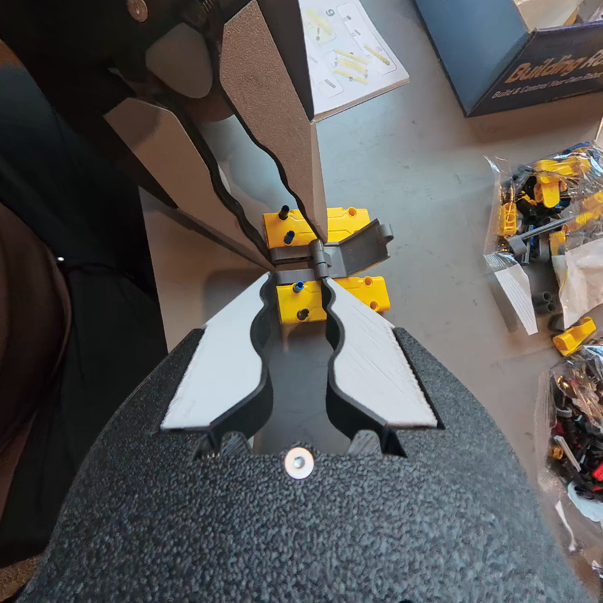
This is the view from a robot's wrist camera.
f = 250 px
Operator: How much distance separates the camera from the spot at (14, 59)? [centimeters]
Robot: Estimated at 59.3 centimeters.
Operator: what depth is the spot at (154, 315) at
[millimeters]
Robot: I'd estimate 274 millimeters.
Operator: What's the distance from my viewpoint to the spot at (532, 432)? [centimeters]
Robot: 16.7 centimeters, roughly.
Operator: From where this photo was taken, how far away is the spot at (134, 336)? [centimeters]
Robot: That's 25.1 centimeters.
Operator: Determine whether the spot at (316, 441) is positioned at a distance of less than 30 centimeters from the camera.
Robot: yes
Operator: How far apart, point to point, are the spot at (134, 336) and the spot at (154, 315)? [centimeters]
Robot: ~3.1 centimeters
